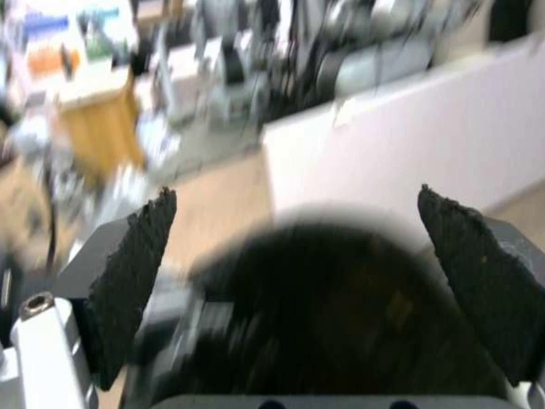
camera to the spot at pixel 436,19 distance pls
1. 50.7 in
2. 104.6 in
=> 1.
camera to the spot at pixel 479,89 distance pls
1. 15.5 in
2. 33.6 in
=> 2.
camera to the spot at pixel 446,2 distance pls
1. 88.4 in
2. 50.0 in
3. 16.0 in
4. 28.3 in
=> 2.
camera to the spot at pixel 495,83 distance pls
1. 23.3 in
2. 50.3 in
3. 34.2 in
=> 3.
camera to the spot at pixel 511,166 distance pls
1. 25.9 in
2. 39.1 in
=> 2.
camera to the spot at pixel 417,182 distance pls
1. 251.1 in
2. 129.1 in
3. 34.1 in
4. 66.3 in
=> 3.
